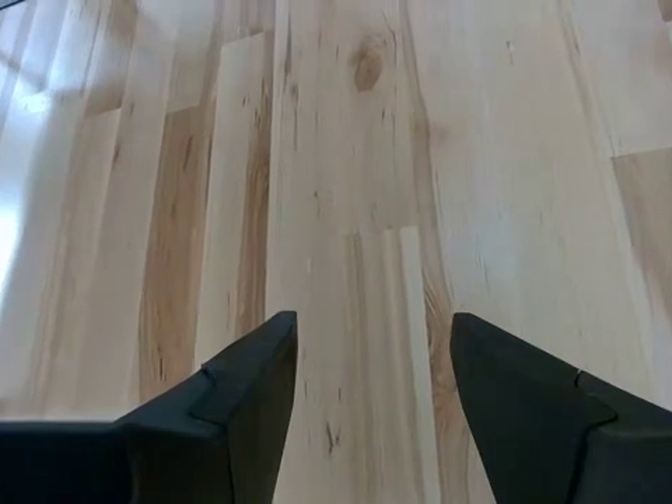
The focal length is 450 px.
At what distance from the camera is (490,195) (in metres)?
0.233

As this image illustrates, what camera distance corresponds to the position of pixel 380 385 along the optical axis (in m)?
0.221

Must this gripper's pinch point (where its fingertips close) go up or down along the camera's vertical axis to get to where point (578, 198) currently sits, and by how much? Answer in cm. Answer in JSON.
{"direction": "up", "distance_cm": 4.6}

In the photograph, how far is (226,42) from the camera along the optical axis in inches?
13.40

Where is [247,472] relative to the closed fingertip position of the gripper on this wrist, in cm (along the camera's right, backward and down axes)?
(-2.4, 4.4, 1.2)

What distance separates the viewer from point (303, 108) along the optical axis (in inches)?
11.57

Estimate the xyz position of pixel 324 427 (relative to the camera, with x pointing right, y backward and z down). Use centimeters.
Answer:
(-0.6, -22.4, 8.7)

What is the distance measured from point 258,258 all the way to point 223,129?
103 mm

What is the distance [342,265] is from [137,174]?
0.177 metres

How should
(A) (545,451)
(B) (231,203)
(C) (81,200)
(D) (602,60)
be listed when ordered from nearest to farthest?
(A) (545,451) → (D) (602,60) → (B) (231,203) → (C) (81,200)

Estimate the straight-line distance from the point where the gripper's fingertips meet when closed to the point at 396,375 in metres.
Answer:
0.120

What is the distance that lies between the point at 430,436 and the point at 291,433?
0.229 feet

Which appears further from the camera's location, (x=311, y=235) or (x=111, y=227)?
(x=111, y=227)

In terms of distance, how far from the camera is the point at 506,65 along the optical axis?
25.3 cm

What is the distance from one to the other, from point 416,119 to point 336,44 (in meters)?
0.087

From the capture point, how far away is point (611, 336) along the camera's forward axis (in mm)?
194

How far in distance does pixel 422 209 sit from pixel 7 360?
298 millimetres

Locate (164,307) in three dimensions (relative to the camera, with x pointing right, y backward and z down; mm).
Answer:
(-106, -282, 34)

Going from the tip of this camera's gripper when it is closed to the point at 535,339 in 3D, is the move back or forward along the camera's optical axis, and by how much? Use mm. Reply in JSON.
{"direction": "forward", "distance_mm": 95}

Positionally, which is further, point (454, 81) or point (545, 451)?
point (454, 81)

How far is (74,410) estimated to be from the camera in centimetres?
28.0

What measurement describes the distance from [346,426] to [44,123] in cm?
36.0

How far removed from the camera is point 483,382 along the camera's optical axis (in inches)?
3.35

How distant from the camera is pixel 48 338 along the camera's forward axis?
30.7 cm

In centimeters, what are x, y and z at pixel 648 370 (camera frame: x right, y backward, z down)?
(13.1, -18.5, 4.9)

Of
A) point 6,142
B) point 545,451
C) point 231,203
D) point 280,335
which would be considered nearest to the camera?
point 545,451

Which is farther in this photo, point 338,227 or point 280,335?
point 338,227
